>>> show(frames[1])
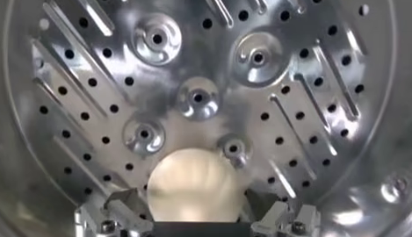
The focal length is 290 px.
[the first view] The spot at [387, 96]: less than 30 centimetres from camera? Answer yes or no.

yes

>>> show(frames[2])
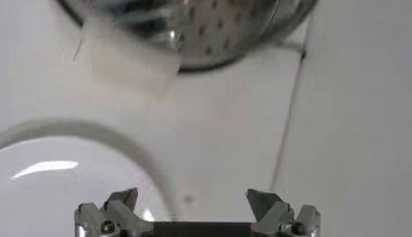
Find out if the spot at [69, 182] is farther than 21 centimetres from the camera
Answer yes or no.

yes

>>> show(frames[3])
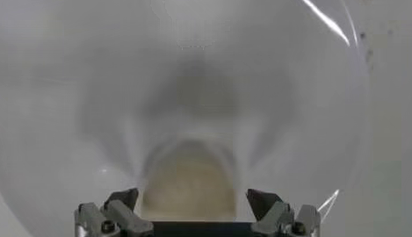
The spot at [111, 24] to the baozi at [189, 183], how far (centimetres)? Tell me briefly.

Approximately 14.9 centimetres.

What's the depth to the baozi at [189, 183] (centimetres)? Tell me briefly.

Estimated at 24.9 centimetres.

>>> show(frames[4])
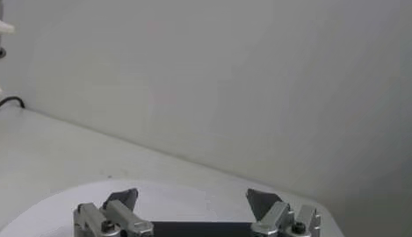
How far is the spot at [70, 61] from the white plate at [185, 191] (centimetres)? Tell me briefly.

Close to 34.9 centimetres.

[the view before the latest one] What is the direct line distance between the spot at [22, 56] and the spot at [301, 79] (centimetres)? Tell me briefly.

Approximately 23.4 centimetres.

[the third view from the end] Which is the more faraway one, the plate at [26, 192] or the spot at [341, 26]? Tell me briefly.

The spot at [341, 26], I'd say.

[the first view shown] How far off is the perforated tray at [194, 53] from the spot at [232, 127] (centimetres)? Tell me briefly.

Best guess: 6.8 centimetres.

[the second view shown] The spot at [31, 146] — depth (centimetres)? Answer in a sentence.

Its depth is about 35.2 centimetres.

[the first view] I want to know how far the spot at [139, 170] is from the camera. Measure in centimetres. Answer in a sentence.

It's roughly 24.7 centimetres from the lens.

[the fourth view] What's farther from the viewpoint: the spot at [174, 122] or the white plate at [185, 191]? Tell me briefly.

The spot at [174, 122].

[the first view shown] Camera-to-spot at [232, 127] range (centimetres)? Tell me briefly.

About 23.9 centimetres.

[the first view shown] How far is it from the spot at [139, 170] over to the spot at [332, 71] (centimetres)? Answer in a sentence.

It's about 17.5 centimetres.

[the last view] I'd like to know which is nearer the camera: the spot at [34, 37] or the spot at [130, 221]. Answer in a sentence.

The spot at [130, 221] is the nearer one.

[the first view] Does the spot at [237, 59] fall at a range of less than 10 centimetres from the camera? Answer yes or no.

no

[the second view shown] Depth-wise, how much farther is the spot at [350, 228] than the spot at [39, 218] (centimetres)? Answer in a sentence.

The gap is 22.7 centimetres.

